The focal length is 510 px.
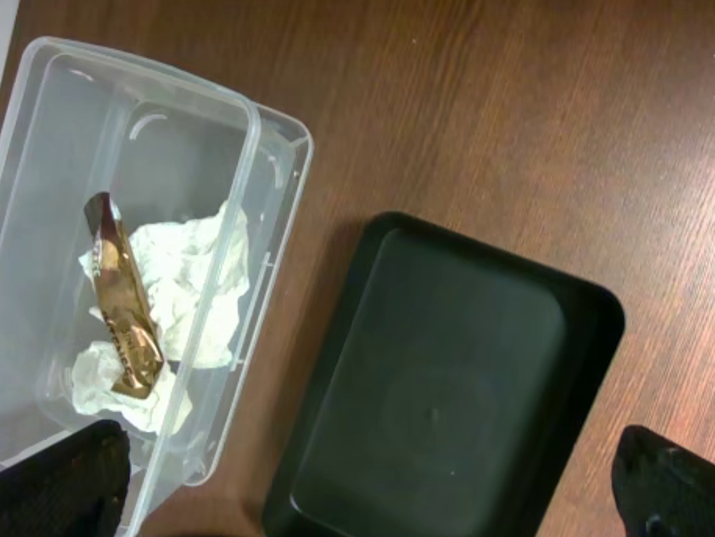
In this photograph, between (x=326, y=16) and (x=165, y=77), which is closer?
(x=165, y=77)

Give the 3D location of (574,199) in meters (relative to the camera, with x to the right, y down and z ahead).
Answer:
(0.159, -0.050, 0.365)

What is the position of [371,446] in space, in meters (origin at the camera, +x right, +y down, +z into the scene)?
(0.012, 0.142, 0.406)

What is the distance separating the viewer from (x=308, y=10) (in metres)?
0.408

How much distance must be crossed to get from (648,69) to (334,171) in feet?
0.787

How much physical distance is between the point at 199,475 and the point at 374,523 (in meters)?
0.155

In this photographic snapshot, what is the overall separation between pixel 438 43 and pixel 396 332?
225 millimetres

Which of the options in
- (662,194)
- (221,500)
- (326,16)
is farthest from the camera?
(221,500)

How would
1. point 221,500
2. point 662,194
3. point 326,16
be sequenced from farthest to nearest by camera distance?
point 221,500
point 326,16
point 662,194

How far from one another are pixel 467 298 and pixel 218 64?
0.928 ft

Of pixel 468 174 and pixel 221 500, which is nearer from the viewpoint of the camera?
pixel 468 174

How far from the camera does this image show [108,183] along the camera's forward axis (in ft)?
1.479

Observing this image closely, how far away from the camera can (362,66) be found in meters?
0.400

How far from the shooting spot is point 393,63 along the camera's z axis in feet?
1.291

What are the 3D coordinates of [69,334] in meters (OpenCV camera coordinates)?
(-0.264, 0.060, 0.470)

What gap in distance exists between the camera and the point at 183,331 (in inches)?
16.23

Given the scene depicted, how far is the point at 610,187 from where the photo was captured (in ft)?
1.178

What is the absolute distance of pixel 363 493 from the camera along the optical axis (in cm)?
40.9

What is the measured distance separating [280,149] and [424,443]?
25.2 cm

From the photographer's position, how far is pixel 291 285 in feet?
1.378

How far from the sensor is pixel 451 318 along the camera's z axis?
1.266ft

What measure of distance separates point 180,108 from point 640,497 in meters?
0.435

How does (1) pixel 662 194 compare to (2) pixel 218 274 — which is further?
(1) pixel 662 194
